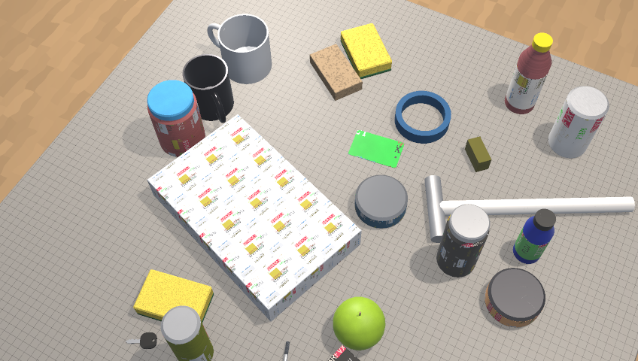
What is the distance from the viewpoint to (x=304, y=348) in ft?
3.54

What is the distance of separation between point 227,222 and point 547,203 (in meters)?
0.51

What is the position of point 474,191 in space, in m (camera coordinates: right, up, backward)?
(0.259, -0.018, -1.208)

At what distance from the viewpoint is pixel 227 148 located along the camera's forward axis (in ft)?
3.92

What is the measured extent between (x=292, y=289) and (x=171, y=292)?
185mm

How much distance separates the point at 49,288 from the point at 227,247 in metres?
0.29

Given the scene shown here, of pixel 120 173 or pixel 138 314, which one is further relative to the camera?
pixel 120 173

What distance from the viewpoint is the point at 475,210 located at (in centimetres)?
103.5

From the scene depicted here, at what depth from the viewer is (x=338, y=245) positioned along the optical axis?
1.10 meters

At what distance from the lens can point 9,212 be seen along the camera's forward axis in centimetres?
119.9

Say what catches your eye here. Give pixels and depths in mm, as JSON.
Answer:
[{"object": "bottle", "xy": [535, 237], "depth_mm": 1070}]

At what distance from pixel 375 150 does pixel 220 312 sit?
0.38m

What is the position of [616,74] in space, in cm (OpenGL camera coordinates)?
(89.1, 31.7, -217.4)

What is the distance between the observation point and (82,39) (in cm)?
226.9

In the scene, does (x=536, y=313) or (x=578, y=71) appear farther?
(x=578, y=71)

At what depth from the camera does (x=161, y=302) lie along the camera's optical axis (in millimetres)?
1086

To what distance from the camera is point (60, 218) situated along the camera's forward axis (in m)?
1.19

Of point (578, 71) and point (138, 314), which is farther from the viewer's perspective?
point (578, 71)
